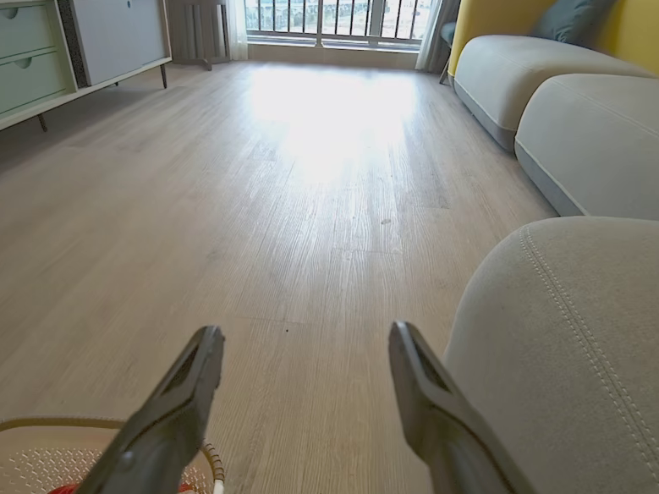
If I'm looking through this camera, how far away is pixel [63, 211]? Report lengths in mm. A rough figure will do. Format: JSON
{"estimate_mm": 1181}
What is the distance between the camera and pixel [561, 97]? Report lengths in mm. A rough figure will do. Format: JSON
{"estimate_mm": 1288}
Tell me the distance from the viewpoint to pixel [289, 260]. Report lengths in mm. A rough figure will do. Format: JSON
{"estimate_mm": 1015}
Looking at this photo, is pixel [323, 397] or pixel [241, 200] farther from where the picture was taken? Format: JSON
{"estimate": "pixel [241, 200]"}
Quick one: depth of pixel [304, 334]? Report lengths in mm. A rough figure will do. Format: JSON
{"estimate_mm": 801}
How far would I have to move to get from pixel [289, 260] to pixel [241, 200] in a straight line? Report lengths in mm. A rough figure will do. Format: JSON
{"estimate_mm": 378}
